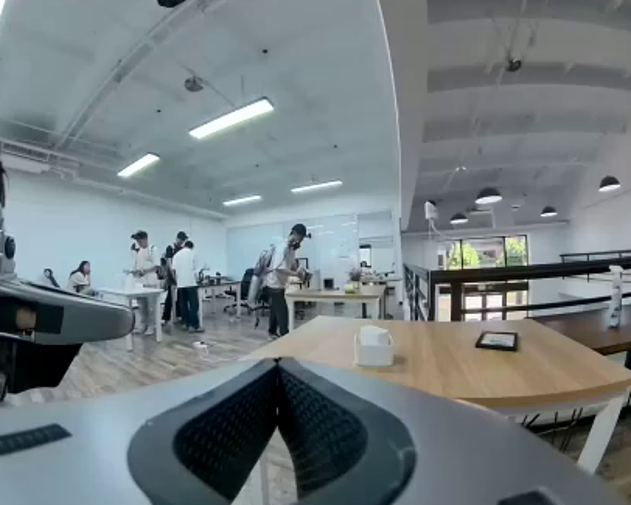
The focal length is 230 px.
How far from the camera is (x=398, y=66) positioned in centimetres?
109.8

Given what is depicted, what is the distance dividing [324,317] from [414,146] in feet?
5.916

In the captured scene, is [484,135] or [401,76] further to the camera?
[484,135]

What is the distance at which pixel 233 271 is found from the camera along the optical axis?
19.784ft

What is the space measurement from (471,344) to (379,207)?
5.188 meters

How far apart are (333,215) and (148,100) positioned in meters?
4.561

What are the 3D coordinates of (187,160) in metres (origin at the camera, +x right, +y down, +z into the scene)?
(-2.949, -2.168, 4.765)

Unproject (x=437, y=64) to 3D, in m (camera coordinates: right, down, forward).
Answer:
(1.740, -2.512, 2.563)

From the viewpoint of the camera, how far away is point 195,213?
19.872 ft

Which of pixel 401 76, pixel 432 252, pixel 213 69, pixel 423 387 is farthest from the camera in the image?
pixel 432 252

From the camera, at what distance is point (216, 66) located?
2.338m

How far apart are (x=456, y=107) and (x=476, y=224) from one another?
11.795 feet

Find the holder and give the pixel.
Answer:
(372, 351)

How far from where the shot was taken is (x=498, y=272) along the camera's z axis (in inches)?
47.86

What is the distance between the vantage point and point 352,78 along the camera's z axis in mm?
2905

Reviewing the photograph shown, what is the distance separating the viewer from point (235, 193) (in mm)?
6272

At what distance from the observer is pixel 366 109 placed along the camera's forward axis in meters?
3.655

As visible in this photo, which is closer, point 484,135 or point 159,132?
point 159,132
